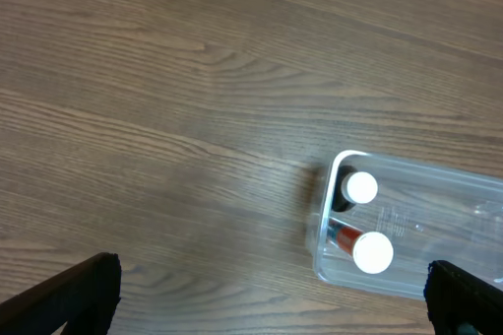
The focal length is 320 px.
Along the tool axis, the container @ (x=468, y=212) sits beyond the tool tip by 285 millimeters.
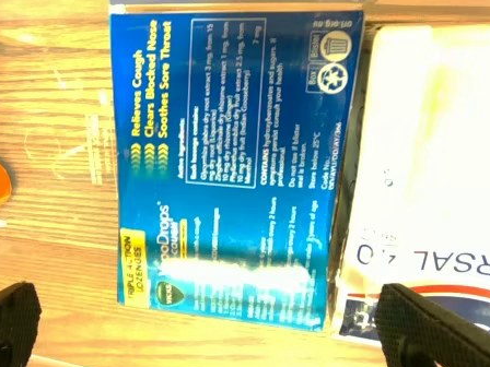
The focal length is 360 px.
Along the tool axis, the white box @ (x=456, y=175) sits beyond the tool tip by 20 millimeters.
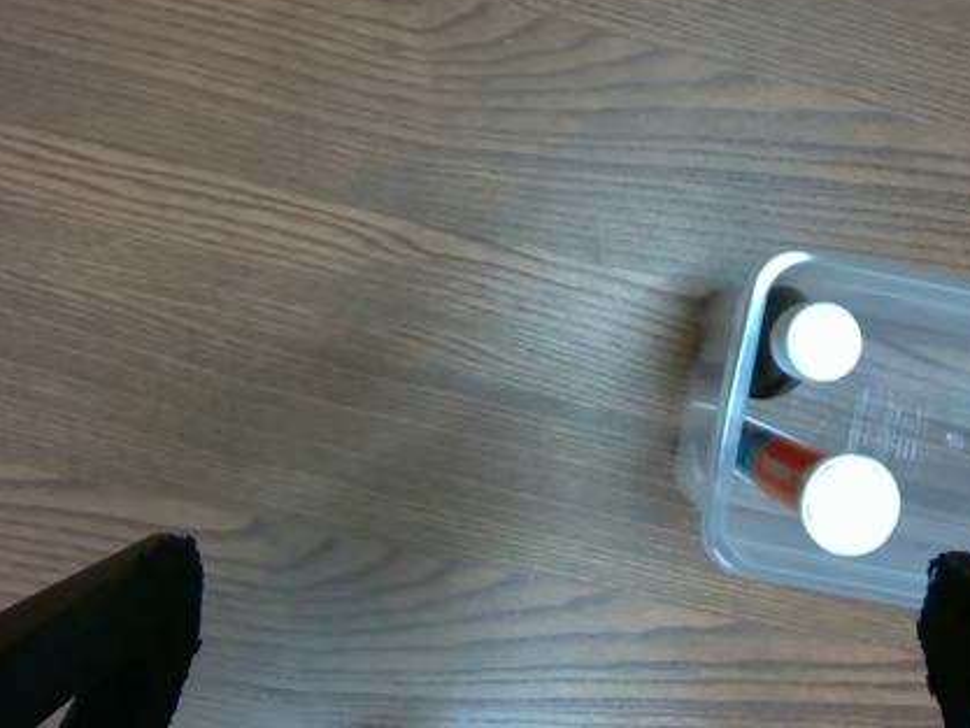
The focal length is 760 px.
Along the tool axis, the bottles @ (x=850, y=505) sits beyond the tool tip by 130 millimeters.
